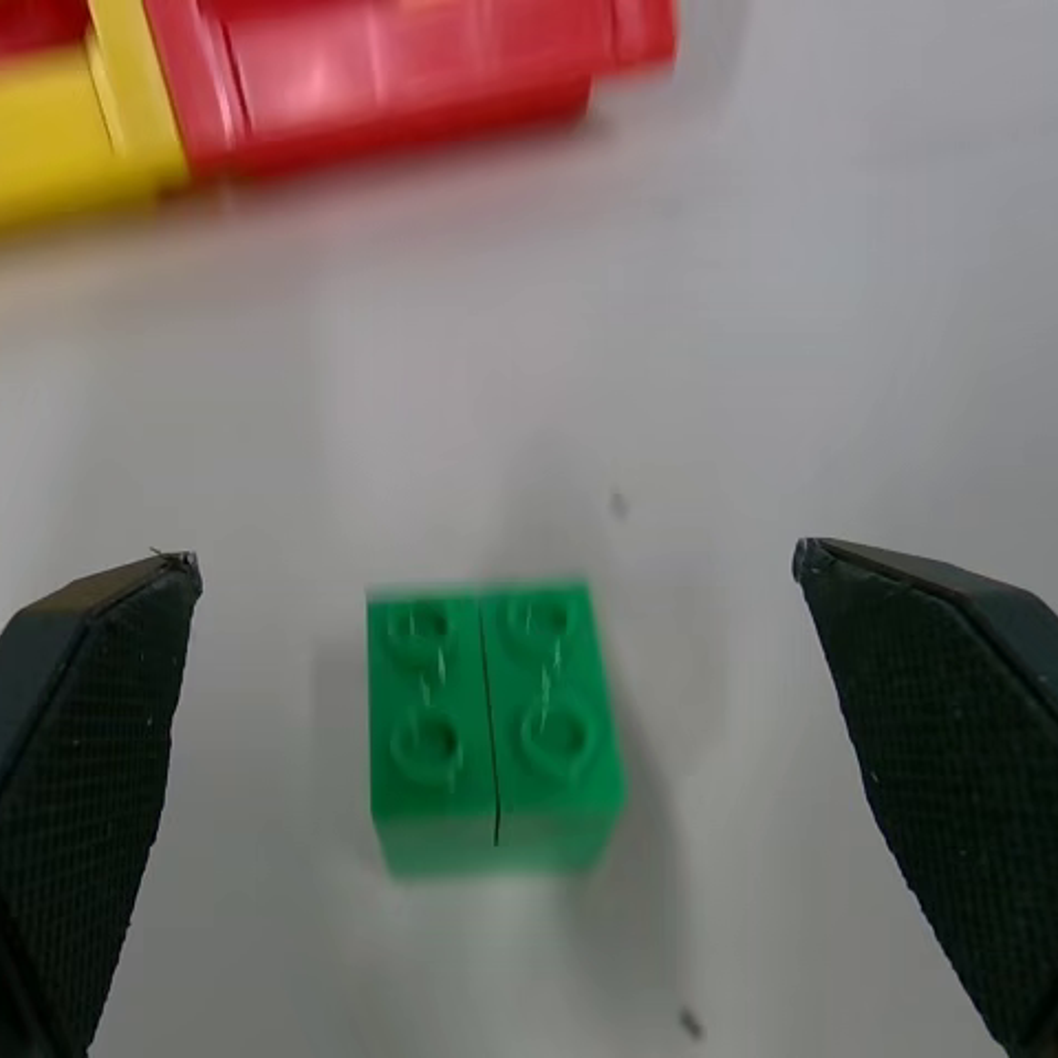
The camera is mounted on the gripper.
gripper opening for the green studded plastic block at column 549, row 704: 1.7 centimeters.
the green studded plastic block at column 549, row 704 actual length: 4.6 centimeters.
the green studded plastic block at column 549, row 704 distance from viewpoint: 12.2 centimeters.
